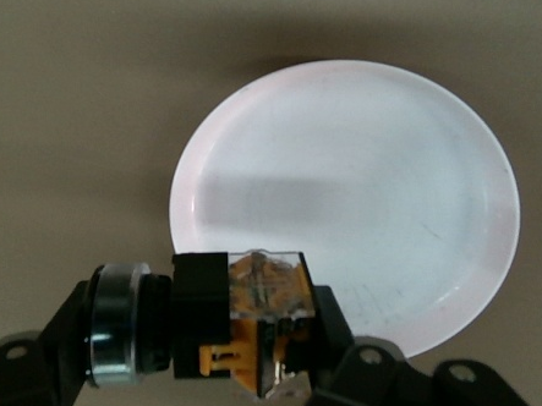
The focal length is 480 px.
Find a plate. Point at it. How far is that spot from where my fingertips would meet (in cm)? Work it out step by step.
Where the fingertips would meet: at (209, 305), depth ≈ 16.4 cm
Plate: at (357, 166), depth ≈ 26.4 cm
Ahead = object depth − fingertip depth = 26.4 − 16.4 = 10.0 cm
Right of the fingertips ≈ 7.6 cm
Down from the fingertips ≈ -4.1 cm
Total distance = √(ahead² + right² + down²) = √(10.0² + 7.6² + (-4.1)²) = 13.2 cm
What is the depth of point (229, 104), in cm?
24.7
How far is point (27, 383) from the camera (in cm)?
10.1
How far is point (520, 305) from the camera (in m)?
0.28
